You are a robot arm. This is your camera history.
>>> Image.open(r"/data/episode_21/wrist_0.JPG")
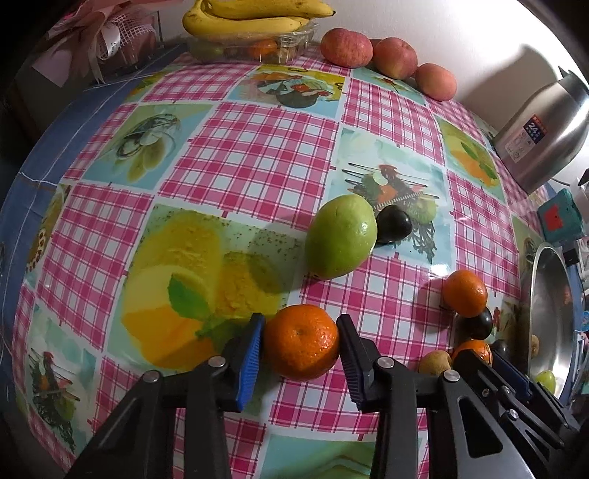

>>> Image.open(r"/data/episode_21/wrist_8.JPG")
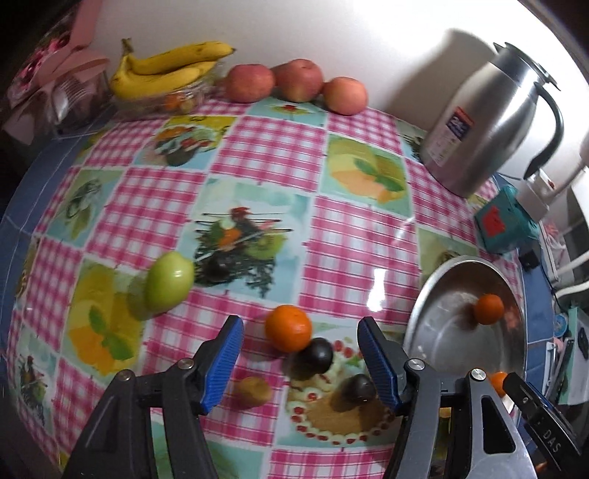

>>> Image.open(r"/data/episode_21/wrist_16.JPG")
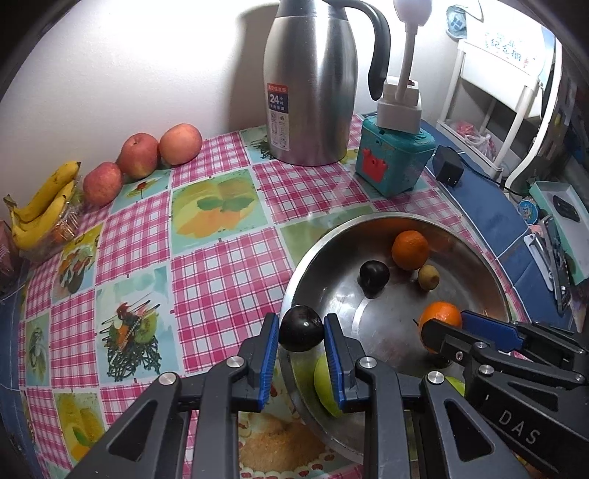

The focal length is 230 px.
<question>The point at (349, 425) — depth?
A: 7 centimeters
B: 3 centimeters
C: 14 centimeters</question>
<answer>C</answer>
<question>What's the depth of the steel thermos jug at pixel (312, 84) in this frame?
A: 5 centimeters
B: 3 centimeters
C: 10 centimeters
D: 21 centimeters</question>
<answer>D</answer>
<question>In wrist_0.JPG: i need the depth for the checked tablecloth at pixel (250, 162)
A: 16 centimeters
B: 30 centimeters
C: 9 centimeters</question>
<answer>A</answer>
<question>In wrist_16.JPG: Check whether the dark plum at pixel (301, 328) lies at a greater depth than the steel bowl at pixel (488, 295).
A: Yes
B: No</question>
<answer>B</answer>
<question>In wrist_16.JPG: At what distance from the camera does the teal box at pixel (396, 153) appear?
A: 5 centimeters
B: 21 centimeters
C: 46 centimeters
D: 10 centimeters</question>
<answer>B</answer>
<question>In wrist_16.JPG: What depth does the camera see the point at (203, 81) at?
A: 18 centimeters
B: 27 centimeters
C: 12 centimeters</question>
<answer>B</answer>
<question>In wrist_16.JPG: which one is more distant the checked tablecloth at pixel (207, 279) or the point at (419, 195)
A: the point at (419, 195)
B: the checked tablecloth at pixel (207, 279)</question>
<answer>A</answer>
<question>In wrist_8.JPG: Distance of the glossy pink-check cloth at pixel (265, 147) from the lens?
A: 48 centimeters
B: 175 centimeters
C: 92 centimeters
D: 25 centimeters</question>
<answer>D</answer>
